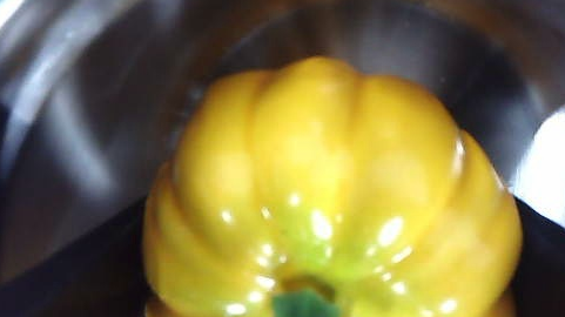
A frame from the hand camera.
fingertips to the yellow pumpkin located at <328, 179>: 4.5 centimeters
